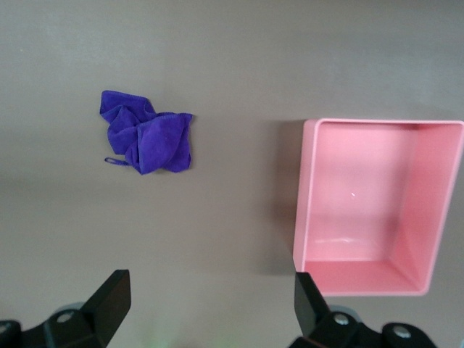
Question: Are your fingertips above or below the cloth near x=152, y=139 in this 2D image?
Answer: Below.

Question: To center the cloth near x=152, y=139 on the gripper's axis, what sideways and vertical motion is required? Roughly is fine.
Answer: Left by 13 cm, up by 8 cm.

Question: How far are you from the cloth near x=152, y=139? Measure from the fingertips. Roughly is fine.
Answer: 36 cm.

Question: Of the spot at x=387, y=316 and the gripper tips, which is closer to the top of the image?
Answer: The gripper tips.

